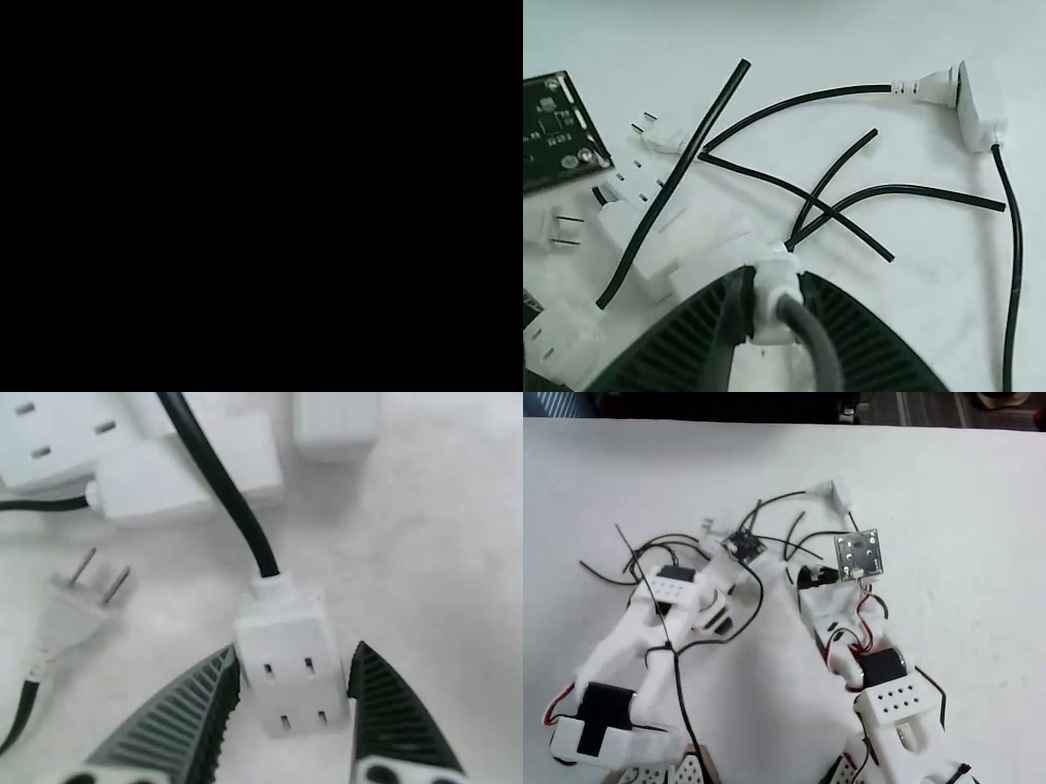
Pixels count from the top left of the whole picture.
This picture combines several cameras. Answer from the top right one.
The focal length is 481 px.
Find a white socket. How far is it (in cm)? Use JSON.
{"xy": [974, 108], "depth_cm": 25.6}
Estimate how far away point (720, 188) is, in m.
0.286
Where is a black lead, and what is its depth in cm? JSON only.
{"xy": [862, 89], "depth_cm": 30.4}
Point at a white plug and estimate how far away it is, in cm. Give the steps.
Location: (770, 316)
Edge pixels: (754, 294), (802, 295)
Apparent span = sqrt((802 - 754)^2 + (295 - 294)^2) = 48 px
Physical span: about 1.3 cm
Distance from the camera = focal length * physical span / apparent span = 481 * 1.3 / 48 = 13.0 cm
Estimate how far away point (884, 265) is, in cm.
24.6
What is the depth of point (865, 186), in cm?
27.2
